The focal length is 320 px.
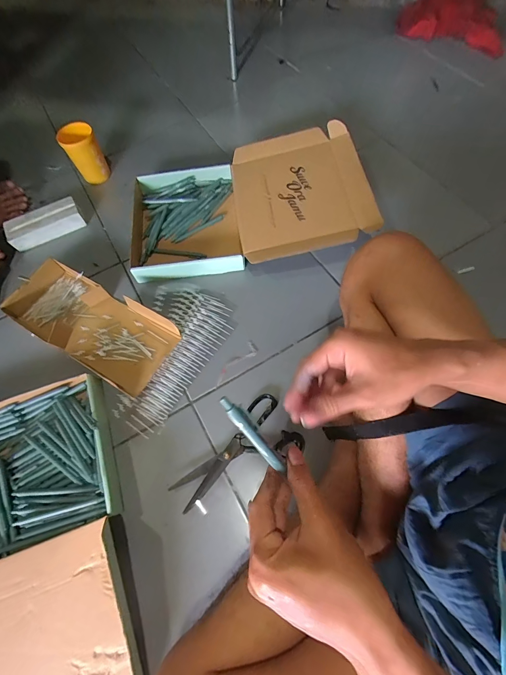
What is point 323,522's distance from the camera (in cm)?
23.3

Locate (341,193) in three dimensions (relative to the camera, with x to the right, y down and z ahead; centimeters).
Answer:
(19.3, -31.2, 68.6)

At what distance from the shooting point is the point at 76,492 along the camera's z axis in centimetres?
53.0

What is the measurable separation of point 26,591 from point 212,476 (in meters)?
0.306

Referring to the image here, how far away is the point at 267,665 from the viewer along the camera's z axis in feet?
1.066

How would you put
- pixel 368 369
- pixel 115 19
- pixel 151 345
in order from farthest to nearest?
pixel 115 19, pixel 151 345, pixel 368 369

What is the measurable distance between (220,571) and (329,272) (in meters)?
0.603

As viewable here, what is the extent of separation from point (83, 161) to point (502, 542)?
1.077m

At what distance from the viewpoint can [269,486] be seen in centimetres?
26.0

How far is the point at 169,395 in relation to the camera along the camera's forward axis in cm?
62.4

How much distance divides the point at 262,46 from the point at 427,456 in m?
1.325

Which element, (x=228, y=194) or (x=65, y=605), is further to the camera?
(x=228, y=194)

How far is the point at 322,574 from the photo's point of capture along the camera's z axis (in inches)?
8.28

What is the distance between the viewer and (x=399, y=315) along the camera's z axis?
1.426ft

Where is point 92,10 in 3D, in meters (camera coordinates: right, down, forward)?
(-0.685, -1.394, 1.352)

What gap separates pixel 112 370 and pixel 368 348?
53.6 cm

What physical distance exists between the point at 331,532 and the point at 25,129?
140.8 cm

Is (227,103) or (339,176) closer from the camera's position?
(339,176)

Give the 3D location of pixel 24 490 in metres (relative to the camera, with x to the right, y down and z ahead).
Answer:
(-0.385, 0.258, 0.535)

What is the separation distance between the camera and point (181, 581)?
1.619 feet

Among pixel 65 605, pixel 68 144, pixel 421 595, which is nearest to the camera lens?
pixel 421 595

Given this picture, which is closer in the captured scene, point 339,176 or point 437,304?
point 437,304

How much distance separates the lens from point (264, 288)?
29.77 inches
